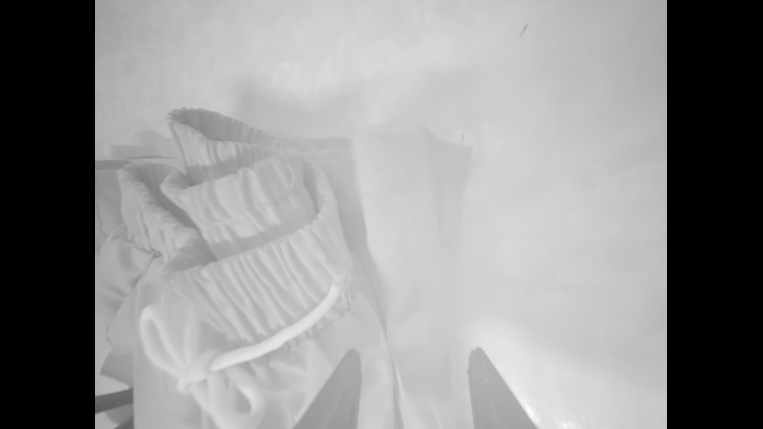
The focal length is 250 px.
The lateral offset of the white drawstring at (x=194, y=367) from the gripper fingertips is 87 mm to the left.
